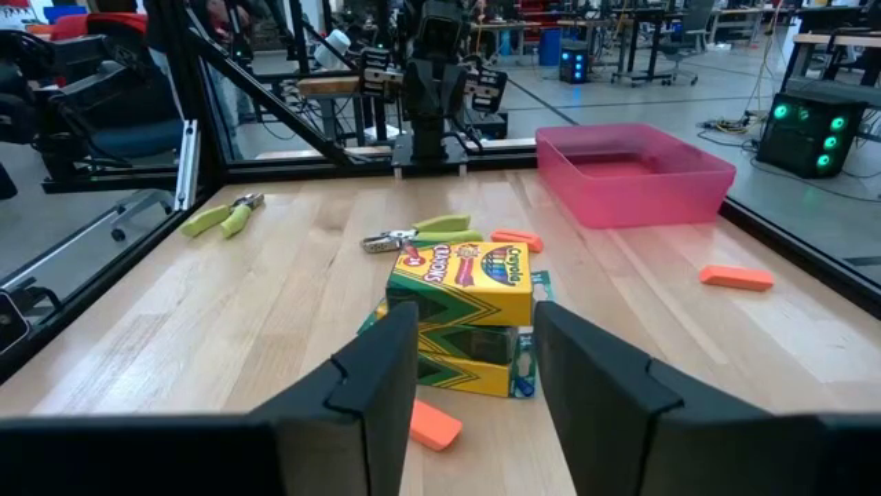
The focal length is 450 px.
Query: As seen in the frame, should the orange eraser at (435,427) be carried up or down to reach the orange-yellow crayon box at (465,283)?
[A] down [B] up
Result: [B]
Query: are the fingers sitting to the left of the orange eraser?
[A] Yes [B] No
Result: [B]
